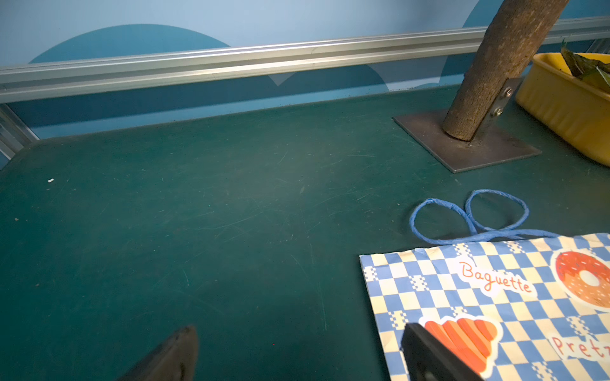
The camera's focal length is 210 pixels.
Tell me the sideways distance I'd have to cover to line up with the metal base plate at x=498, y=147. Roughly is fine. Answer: Should be 26 cm to the right.
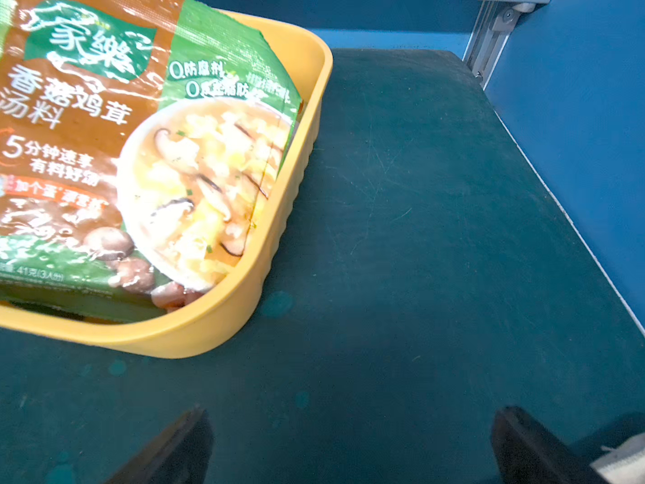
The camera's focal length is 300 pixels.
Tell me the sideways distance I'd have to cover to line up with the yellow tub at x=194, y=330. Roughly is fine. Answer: Should be 6 cm to the left.
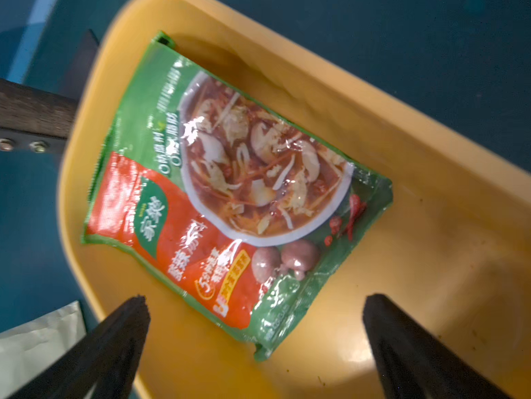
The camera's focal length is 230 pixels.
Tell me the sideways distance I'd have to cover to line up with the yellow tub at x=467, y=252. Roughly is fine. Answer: Should be 10 cm to the right.
